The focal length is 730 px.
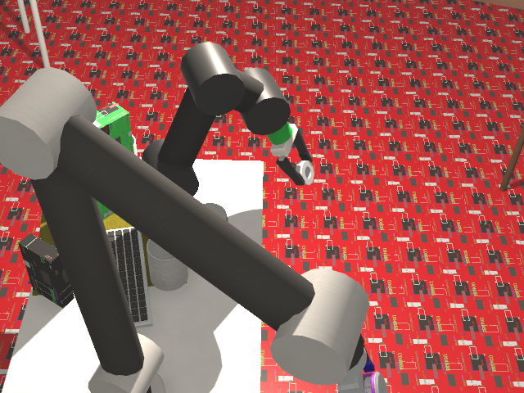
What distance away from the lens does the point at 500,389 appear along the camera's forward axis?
2.369 meters

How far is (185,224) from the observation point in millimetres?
960

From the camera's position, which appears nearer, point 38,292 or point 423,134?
point 38,292

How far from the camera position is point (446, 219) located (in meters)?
2.893

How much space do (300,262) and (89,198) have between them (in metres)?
1.697

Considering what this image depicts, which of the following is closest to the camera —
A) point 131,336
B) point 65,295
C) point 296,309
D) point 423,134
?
point 296,309

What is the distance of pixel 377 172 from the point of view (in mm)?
3070

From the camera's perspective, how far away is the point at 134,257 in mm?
1766

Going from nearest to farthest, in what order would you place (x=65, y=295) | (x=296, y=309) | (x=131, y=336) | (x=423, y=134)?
(x=296, y=309) → (x=131, y=336) → (x=65, y=295) → (x=423, y=134)

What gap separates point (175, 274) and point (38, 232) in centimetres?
127.6

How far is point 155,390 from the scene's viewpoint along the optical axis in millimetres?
1498

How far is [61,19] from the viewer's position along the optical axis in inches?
150.18

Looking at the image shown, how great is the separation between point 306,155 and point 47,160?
0.999 metres

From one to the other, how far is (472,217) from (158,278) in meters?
1.626

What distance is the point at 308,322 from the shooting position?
0.936 meters

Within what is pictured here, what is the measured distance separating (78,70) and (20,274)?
124.9 cm

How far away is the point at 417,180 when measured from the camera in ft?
9.982

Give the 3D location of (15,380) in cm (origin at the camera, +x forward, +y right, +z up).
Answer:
(154.4, -52.4, -39.0)

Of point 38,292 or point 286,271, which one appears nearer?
point 286,271

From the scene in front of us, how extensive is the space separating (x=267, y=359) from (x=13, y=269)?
0.991 m

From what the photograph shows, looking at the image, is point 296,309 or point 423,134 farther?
point 423,134

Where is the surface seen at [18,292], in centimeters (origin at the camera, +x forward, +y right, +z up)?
(258.0, -86.4, -34.1)

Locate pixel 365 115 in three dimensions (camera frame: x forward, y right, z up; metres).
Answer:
(3.331, 0.474, 0.369)
